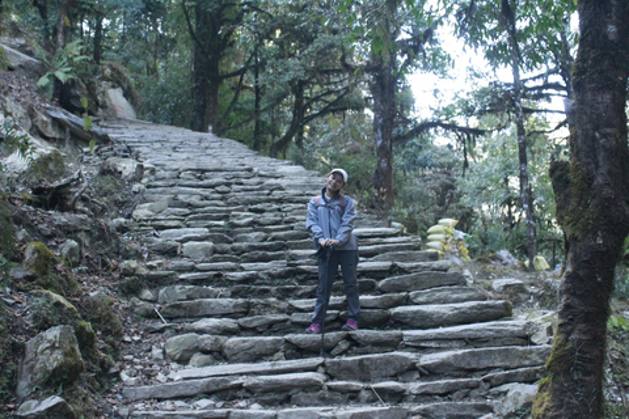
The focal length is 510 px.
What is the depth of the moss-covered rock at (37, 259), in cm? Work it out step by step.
Opposite edges: (37, 241), (37, 277)
Real size ≈ 33.2 cm
Size in the image = 277 - 241 = 36 px
Depth = focal length * real size / size in the image = 510 * 33.2 / 36 = 470.3 cm
